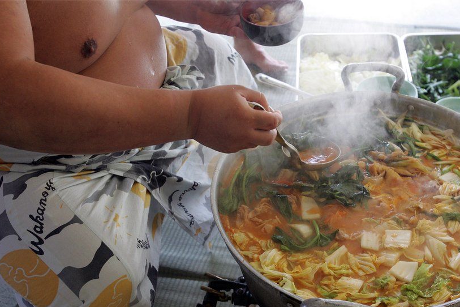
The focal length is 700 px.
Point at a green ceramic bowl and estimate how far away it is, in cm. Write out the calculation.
Pixel: (387, 85)
Edges: (359, 83), (417, 91)
Size in the image = sqrt((417 - 359)^2 + (91 - 83)^2) = 59 px
Physical size ≈ 14.4 cm
Depth = focal length * physical size / size in the image = 700 * 14.4 / 59 = 170.8 cm
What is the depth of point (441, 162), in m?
1.271
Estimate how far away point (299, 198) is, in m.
1.240
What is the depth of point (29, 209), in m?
1.180
